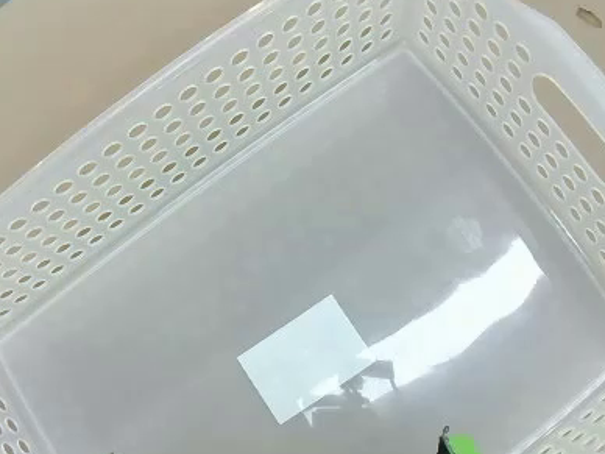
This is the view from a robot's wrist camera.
what is distance of the spot at pixel [88, 317] to the camera
Tell me briefly.
=> About 9.9 inches.
From the camera, how far is the spot at pixel [424, 329]? Tell me briefly.
=> 9.3 inches from the camera.
Which of the spot at pixel [134, 262] and the spot at pixel [454, 5] is the camera farther from? Tell me briefly.
=> The spot at pixel [134, 262], it's more distant.
If I'm looking through this camera, how far away is the spot at pixel [515, 191]? Tell me briefly.
=> It's 9.8 inches away.
The spot at pixel [523, 212] — depth? Tell me briefly.
=> About 9.7 inches from the camera.
What distance is the spot at pixel [233, 150] from the camera at? Tell me briefly.
=> The camera is 10.2 inches from the spot at pixel [233, 150].
